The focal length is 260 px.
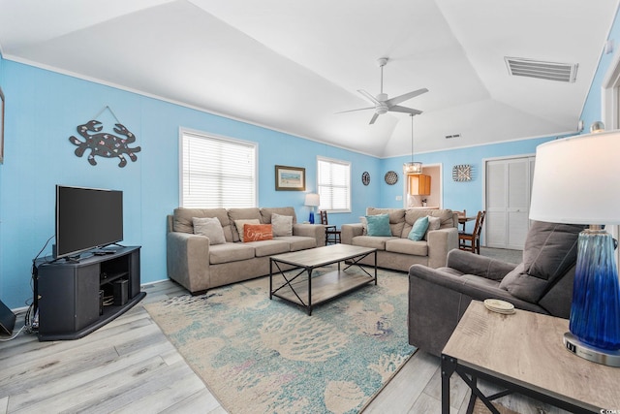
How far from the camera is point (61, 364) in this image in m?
1.79

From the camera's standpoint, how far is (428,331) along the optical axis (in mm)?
1756

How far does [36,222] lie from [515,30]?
5.17m

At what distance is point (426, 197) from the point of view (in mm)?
8461

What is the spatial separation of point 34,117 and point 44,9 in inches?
43.8

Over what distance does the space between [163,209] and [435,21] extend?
404 cm

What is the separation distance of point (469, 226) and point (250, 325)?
614 centimetres

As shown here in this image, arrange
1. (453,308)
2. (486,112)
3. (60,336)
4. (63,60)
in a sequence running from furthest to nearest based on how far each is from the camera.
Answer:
(486,112) > (63,60) > (60,336) > (453,308)

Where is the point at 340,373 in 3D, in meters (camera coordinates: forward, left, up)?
(1.66, -0.19, -1.05)

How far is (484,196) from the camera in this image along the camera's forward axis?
6.33 m

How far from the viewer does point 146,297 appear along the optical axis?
3.03 m

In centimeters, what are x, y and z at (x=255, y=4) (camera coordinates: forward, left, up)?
(258, 54, 198)

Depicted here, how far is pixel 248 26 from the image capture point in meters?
2.97

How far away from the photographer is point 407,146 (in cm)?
736

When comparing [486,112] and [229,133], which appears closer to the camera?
[229,133]

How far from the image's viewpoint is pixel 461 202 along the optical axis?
6684mm

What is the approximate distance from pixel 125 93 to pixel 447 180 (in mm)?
6967

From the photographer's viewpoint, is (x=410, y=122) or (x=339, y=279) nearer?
(x=339, y=279)

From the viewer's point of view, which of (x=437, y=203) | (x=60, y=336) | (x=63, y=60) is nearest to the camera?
(x=60, y=336)

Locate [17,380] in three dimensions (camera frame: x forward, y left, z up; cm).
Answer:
(162, 180, -107)

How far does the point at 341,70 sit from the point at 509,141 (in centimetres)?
458

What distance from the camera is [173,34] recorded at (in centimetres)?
288
